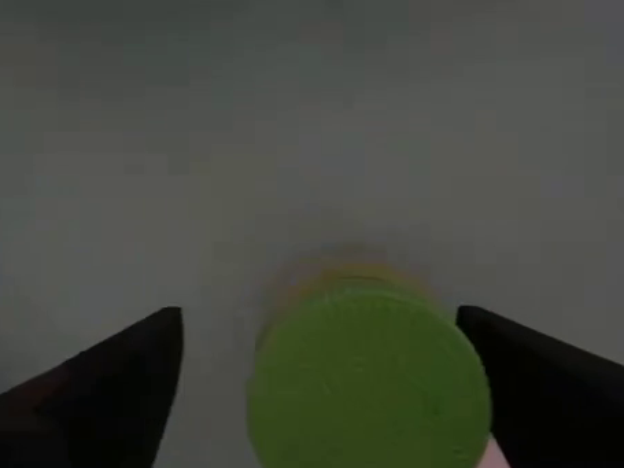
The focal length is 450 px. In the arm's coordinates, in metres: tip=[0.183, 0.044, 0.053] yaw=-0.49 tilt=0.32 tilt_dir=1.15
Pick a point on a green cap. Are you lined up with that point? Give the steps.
Green cap: pixel (370, 391)
Spot straight below the gripper: (322, 328)
Gap right in the picture ≈ 0.007 m
Gap up in the picture ≈ -0.004 m
Picture right, in the arm's axes = (cos(yaw), sin(yaw)) = (cos(-0.49), sin(-0.49)) = (0.882, -0.471)
Picture up, in the arm's axes = (-sin(yaw), cos(yaw)) = (0.471, 0.882)
Move = gap right × picture right + gap up × picture up = 0.007 × (0.882, -0.471) + (-0.004) × (0.471, 0.882) = (0.004, -0.007) m
New position = tip + move = (0.183, 0.044) + (0.004, -0.007) = (0.187, 0.037) m
Length of the move = √(0.004² + (-0.007)²) = 0.008 m
Lined up (within 0.02 m)? 0.008 < 0.02, so yes
